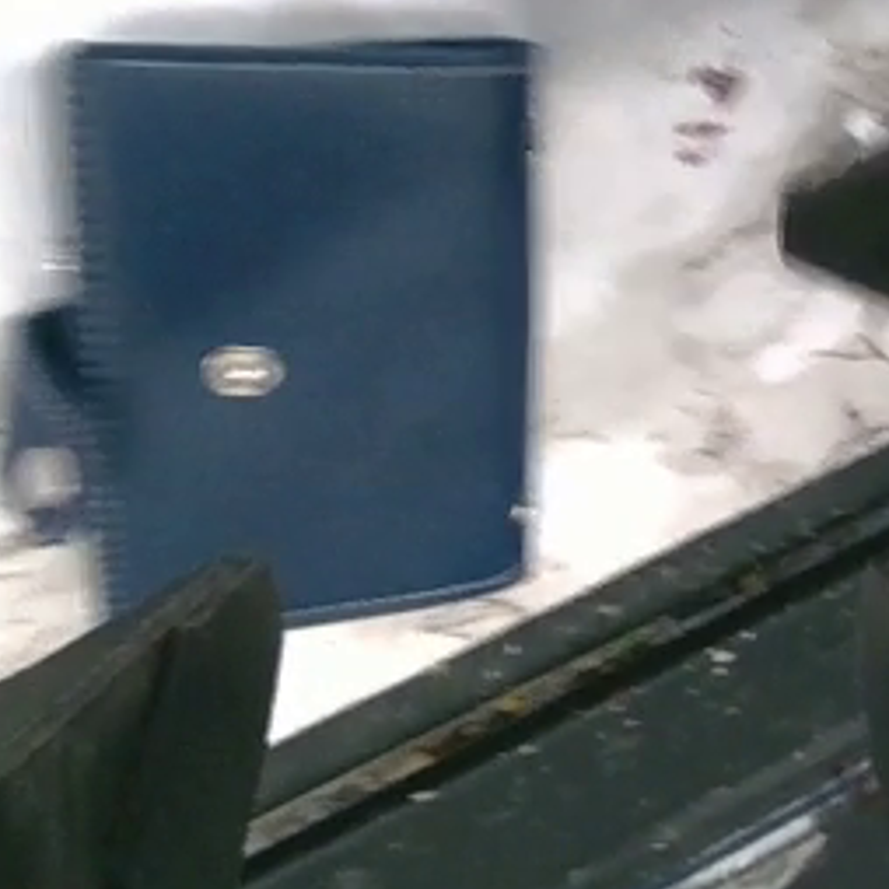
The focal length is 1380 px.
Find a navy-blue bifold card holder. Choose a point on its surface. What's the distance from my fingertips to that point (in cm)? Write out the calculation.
Where the fingertips would meet: pixel (565, 593), depth ≈ 14.9 cm
Navy-blue bifold card holder: pixel (278, 376), depth ≈ 22.9 cm
Forward = object depth - fingertip depth = 22.9 - 14.9 = 8.0 cm
Right of the fingertips ≈ -5.2 cm
Down from the fingertips ≈ -2.6 cm
Straight-line distance = √(forward² + right² + down²) = √(8.0² + (-5.2)² + (-2.6)²) = 9.9 cm
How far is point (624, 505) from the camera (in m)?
0.290
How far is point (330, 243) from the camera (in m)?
0.224
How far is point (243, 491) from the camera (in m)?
0.235
